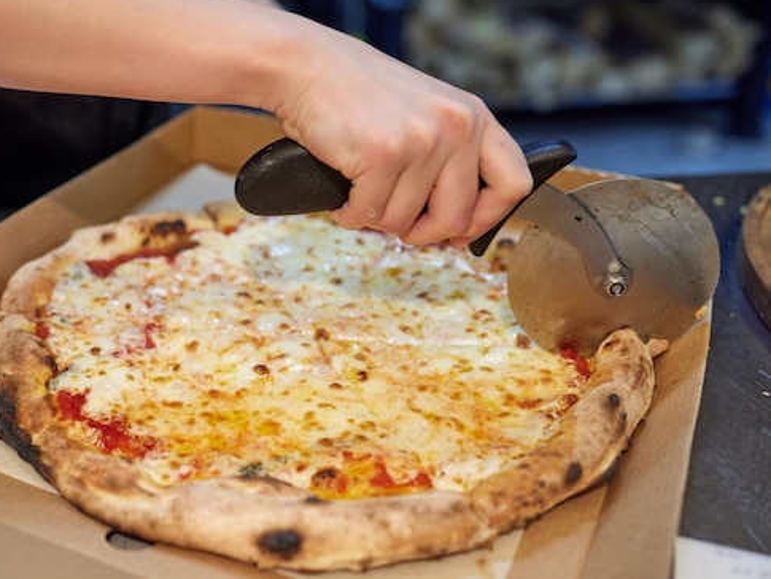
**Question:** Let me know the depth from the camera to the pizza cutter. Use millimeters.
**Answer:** 747

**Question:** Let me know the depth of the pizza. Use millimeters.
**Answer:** 733

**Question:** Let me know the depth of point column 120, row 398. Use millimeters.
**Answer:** 724

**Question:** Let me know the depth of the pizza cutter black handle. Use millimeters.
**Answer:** 677

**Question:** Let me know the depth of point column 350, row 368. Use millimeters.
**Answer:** 750

